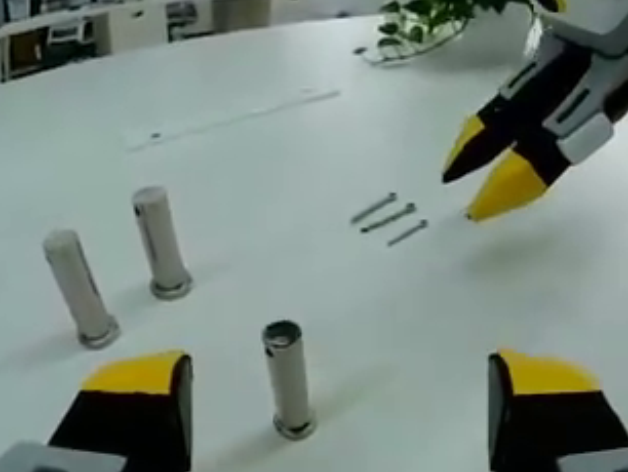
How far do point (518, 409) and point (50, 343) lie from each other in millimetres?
234

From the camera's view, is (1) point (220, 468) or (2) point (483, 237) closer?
(1) point (220, 468)

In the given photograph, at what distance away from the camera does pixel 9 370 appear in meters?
0.19

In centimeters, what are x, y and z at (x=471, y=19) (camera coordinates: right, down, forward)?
(29.2, -39.3, 69.3)

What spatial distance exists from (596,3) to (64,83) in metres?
0.84

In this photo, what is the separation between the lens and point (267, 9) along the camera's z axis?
9.731 feet

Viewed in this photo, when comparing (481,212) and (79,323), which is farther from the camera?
(481,212)

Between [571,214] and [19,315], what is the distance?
1.343 feet

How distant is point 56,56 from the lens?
363.2 cm

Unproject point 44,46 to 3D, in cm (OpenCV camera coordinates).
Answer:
(-294.4, -189.5, 367.6)

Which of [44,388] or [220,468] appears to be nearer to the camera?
[220,468]

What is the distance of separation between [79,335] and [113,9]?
289.6 cm

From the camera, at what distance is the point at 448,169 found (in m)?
0.27

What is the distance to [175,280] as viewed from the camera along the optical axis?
0.811ft

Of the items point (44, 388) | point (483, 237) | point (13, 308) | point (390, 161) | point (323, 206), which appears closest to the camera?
point (44, 388)

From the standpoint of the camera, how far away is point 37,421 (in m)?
0.17

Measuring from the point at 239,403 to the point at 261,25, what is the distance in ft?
11.14

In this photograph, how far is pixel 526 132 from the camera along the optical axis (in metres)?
0.22

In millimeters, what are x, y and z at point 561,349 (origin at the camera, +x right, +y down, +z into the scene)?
(132, 67, 205)

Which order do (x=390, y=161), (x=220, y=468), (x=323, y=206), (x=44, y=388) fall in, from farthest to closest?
(x=390, y=161), (x=323, y=206), (x=44, y=388), (x=220, y=468)

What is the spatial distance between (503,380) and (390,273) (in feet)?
0.56

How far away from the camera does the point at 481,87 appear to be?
605mm

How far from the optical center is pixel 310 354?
0.22 metres
